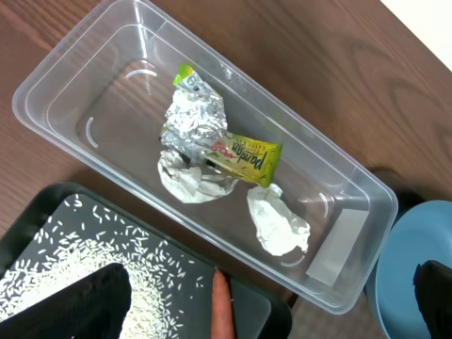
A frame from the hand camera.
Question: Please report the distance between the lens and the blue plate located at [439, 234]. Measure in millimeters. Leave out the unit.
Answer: 435

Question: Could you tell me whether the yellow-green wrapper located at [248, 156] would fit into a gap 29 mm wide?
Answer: No

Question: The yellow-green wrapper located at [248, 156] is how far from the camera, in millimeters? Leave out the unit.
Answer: 322

